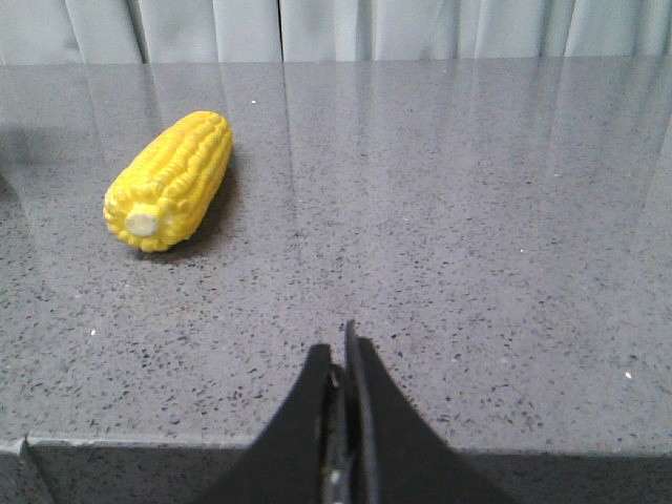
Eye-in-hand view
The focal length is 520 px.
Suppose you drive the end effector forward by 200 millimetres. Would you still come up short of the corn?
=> no
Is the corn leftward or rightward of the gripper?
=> left
